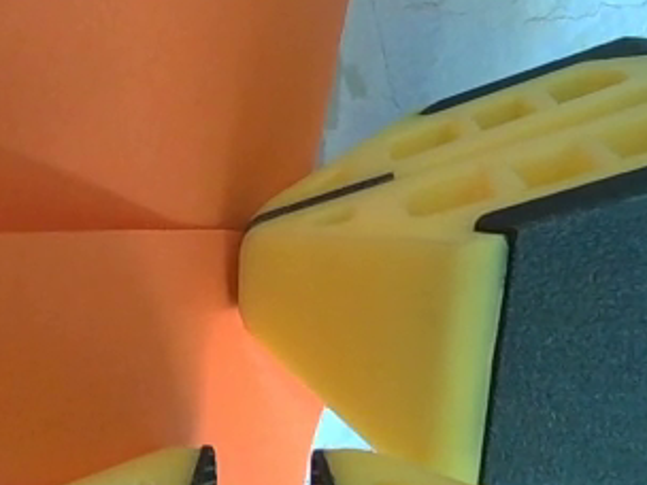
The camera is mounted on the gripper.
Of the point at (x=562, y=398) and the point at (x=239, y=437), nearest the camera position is the point at (x=562, y=398).
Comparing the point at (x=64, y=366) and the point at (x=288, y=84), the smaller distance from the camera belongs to the point at (x=64, y=366).
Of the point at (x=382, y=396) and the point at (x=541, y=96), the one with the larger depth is the point at (x=541, y=96).
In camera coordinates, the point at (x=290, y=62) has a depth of 11.7cm.
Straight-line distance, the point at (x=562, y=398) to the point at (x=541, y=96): 4.8cm.
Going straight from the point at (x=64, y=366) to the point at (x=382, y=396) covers 3.7cm.
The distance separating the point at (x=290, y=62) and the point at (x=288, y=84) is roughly 0.3cm.
